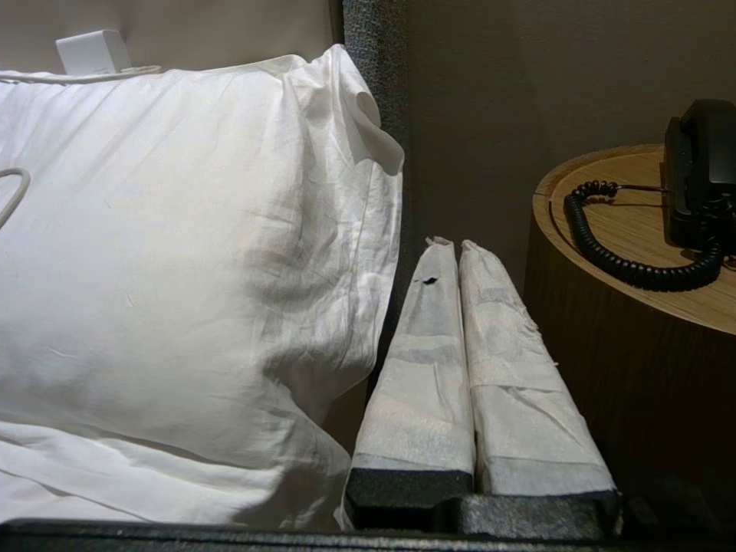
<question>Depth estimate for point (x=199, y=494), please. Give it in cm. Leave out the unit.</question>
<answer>27.5</answer>
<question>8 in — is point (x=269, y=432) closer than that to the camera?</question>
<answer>No</answer>
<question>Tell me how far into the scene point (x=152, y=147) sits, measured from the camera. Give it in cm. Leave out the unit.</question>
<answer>40.3</answer>
